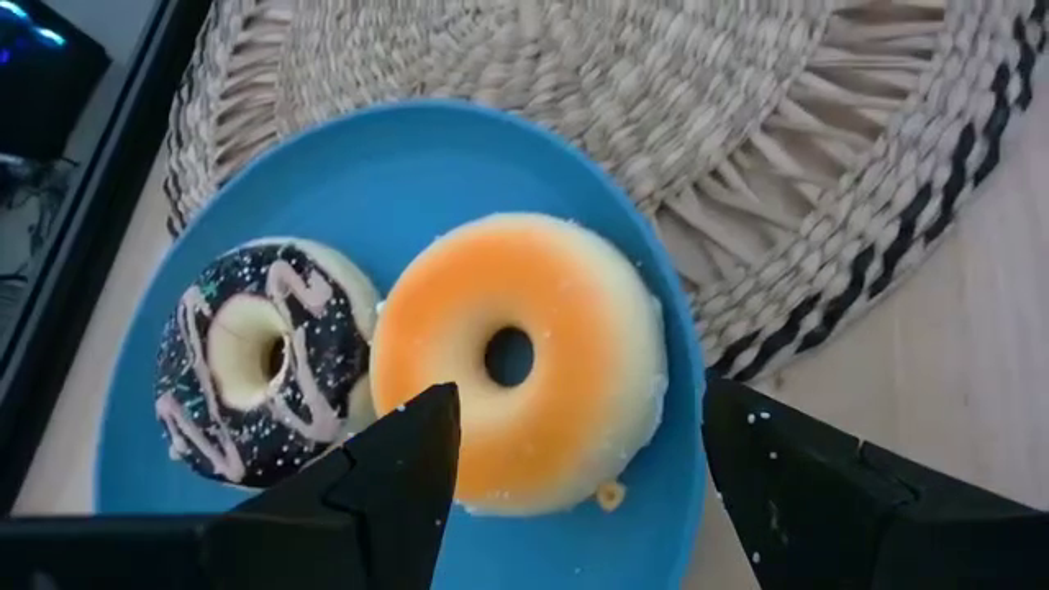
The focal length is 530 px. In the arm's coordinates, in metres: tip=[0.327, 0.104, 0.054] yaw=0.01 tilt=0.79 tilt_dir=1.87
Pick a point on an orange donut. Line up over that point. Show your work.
Orange donut: pixel (517, 361)
Where the gripper would land: (592, 408)
Gap right in the image ≈ -0.022 m
Gap up in the image ≈ 0.016 m
Image right, in the arm's axes = (cos(yaw), sin(yaw)) = (cos(0.01), sin(0.01)) = (1.000, 0.010)
Image up, in the arm's axes = (-sin(yaw), cos(yaw)) = (-0.010, 1.000)
Move = gap right · image right + gap up · image up = -0.022 · (1.000, 0.010) + 0.016 · (-0.010, 1.000) = (-0.022, 0.016) m
Goal = tip + move = (0.327, 0.104) + (-0.022, 0.016) = (0.305, 0.120) m
Distance to move = √((-0.022)² + 0.016²) = 0.027 m
Lined up before the move (within 0.02 m)? 0.027 ≥ 0.02, so no
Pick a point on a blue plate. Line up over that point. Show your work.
Blue plate: pixel (410, 164)
Where the gripper would land: (592, 408)
Gap right in the image ≈ -0.060 m
Gap up in the image ≈ 0.090 m
Image right, in the arm's axes = (cos(yaw), sin(yaw)) = (cos(0.01), sin(0.01)) = (1.000, 0.010)
Image up, in the arm's axes = (-sin(yaw), cos(yaw)) = (-0.010, 1.000)
Move = gap right · image right + gap up · image up = -0.060 · (1.000, 0.010) + 0.090 · (-0.010, 1.000) = (-0.061, 0.089) m
Goal = tip + move = (0.327, 0.104) + (-0.061, 0.089) = (0.266, 0.193) m
Distance to move = √((-0.061)² + 0.089²) = 0.108 m
Lined up before the move (within 0.02 m)? 0.108 ≥ 0.02, so no
